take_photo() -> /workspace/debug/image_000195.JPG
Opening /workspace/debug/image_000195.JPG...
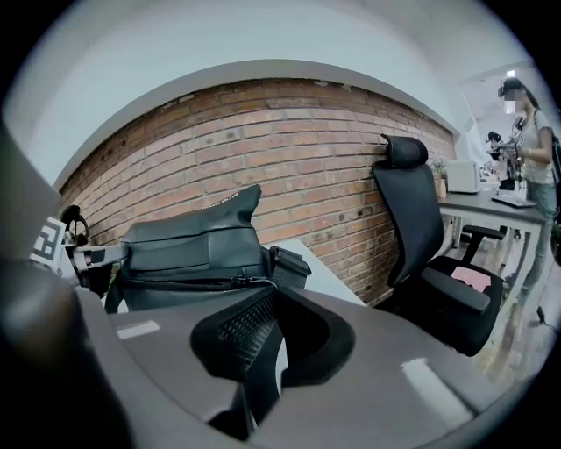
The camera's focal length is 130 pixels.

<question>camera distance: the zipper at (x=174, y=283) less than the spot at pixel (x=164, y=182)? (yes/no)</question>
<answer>Yes.</answer>
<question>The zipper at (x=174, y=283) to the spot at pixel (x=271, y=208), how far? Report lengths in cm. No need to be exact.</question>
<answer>41</answer>
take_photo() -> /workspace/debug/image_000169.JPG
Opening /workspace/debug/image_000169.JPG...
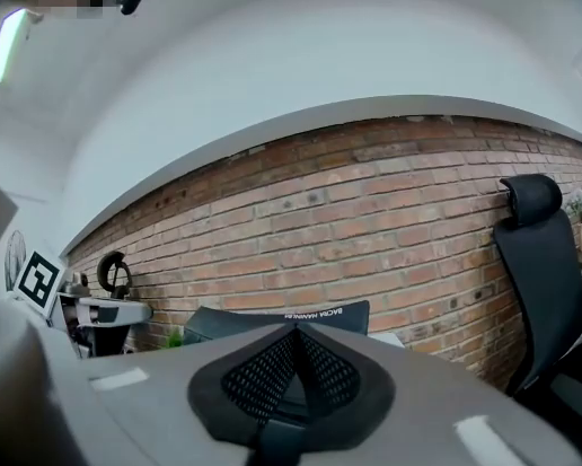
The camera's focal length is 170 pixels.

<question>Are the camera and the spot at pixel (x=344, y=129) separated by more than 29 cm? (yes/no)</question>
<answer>Yes.</answer>
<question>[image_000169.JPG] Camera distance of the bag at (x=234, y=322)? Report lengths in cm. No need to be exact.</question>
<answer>24</answer>
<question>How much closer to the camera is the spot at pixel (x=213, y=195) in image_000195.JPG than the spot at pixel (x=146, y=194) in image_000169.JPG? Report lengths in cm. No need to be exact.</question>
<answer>30</answer>
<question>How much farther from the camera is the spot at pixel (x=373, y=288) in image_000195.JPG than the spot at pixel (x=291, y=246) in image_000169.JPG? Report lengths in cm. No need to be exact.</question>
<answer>15</answer>
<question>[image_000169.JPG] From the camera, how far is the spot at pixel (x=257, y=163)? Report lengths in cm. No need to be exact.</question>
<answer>59</answer>
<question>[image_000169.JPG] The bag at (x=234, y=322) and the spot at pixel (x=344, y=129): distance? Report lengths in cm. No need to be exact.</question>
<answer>64</answer>
